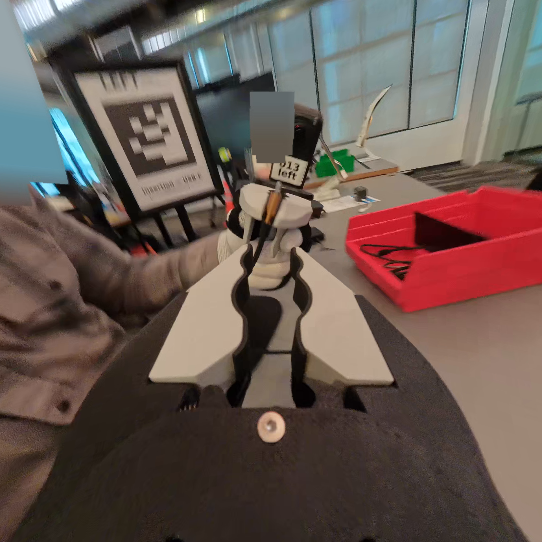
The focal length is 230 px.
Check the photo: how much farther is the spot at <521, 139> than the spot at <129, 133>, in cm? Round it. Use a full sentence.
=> The spot at <521, 139> sits deeper in the scene than the spot at <129, 133>, by 310 cm.
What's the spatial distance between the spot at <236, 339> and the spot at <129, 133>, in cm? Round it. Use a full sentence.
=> The segment joining the spot at <236, 339> and the spot at <129, 133> has a length of 62 cm.
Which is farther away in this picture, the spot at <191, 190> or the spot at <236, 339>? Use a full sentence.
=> Depth comparison of the spot at <191, 190> and the spot at <236, 339>: the farther is the spot at <191, 190>.
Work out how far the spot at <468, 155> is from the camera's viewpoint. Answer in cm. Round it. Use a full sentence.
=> The camera sees the spot at <468, 155> at a depth of 404 cm.
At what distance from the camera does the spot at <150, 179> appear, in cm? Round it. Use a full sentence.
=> The camera is separated from the spot at <150, 179> by 55 cm.
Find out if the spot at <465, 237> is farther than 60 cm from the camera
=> No
